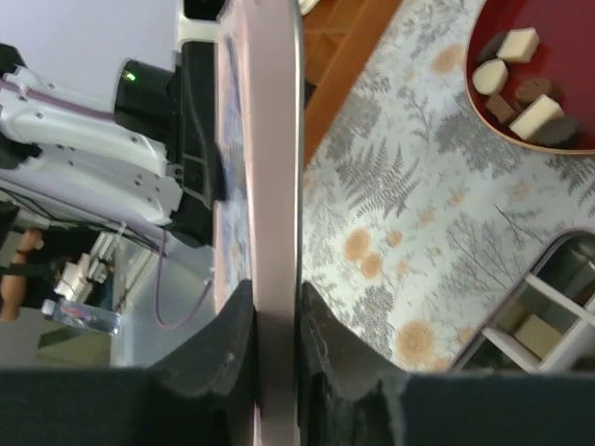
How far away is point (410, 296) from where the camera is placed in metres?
0.436

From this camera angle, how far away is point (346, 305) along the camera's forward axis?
1.643 ft

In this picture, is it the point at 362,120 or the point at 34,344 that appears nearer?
the point at 362,120

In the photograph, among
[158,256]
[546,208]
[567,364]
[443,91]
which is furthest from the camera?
[158,256]

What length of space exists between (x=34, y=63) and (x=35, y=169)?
0.350 metres

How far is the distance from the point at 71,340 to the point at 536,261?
2665mm

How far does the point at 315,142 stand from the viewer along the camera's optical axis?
66.9cm

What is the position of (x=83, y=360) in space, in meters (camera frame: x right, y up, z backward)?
(-1.211, -0.777, -2.484)

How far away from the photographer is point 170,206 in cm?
62.0

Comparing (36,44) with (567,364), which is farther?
(36,44)

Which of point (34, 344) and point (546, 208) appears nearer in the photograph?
point (546, 208)

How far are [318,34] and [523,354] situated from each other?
0.583 m

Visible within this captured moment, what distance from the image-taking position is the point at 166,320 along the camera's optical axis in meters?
0.880

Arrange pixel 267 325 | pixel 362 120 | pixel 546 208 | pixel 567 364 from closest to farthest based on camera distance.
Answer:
pixel 267 325 < pixel 567 364 < pixel 546 208 < pixel 362 120

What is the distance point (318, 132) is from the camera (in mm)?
665

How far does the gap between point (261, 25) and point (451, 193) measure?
1.253 feet

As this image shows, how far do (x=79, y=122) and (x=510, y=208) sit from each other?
1.331 feet

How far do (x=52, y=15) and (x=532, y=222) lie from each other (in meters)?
0.774

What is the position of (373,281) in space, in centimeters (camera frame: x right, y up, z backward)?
(8.0, -6.3, -48.2)

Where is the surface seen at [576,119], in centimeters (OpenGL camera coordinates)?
(21.5, 8.0, -35.4)

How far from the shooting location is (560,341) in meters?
0.295

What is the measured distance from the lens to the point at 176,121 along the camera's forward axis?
0.379 meters

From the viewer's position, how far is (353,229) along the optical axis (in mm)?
540
